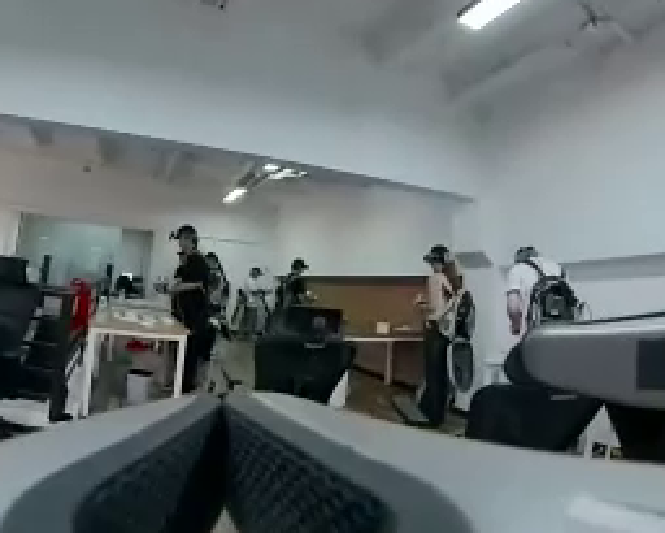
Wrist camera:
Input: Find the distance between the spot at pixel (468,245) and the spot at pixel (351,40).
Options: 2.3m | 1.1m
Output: 2.3m
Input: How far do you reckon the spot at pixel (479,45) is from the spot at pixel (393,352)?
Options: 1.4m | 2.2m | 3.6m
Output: 3.6m
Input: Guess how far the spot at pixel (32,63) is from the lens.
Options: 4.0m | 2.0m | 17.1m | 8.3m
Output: 2.0m
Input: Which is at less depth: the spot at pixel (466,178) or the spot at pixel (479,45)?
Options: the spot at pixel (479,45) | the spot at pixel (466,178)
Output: the spot at pixel (479,45)
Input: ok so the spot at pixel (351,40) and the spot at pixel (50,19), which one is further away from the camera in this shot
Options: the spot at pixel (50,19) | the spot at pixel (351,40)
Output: the spot at pixel (351,40)
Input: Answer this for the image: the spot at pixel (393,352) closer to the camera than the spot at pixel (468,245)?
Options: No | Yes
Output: No
